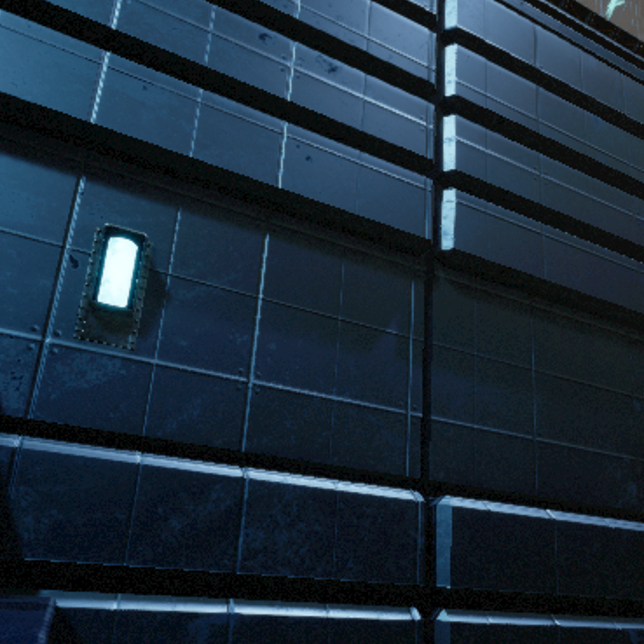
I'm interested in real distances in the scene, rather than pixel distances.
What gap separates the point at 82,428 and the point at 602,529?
15.8ft

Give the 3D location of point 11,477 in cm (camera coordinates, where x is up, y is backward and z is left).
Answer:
(-99, -339, 195)

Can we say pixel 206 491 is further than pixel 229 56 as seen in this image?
No

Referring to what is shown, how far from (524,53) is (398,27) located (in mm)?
1804

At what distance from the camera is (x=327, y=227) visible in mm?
5368

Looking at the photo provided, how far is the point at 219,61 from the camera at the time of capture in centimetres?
527

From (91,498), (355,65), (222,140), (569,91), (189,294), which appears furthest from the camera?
(569,91)

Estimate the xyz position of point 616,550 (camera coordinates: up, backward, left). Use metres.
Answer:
(-2.26, -5.17, -2.90)

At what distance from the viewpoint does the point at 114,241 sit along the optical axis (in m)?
4.32

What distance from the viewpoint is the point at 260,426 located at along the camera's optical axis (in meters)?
4.40

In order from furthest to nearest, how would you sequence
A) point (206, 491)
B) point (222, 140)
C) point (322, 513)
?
point (222, 140) → point (322, 513) → point (206, 491)

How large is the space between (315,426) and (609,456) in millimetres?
3473

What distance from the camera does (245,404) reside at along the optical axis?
4.41 metres

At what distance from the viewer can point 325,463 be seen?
4.50 meters

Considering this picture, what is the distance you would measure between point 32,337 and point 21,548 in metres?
1.46

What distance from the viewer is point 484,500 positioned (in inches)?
207

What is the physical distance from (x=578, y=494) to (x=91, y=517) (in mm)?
4628

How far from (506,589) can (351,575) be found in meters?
1.52

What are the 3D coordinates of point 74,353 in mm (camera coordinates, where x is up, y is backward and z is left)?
(-254, -4040, 1783)

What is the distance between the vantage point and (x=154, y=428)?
4.06 m

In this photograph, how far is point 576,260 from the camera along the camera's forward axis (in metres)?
6.38

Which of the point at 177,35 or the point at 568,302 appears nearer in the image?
the point at 177,35

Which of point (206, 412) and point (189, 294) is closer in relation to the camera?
point (206, 412)
